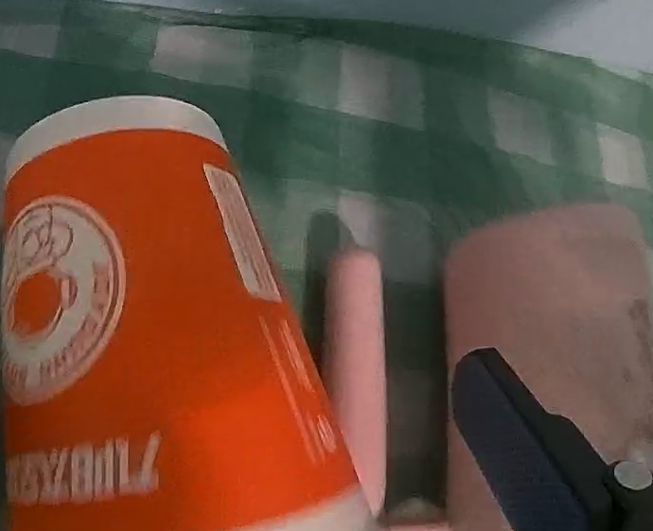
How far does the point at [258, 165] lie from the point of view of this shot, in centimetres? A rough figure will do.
about 19 cm
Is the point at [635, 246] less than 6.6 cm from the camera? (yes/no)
no
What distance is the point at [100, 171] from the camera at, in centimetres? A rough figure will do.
about 11 cm
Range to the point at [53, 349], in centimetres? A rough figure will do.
about 10 cm
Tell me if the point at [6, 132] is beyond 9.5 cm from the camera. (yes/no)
yes
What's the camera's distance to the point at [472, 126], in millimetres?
about 223 mm
